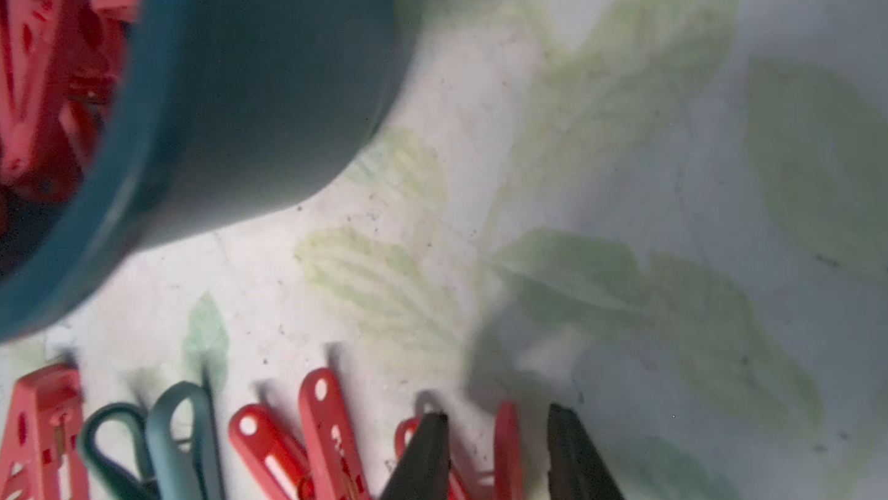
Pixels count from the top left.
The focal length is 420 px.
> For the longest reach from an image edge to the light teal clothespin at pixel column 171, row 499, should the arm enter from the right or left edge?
right
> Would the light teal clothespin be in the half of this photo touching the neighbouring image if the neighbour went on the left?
yes
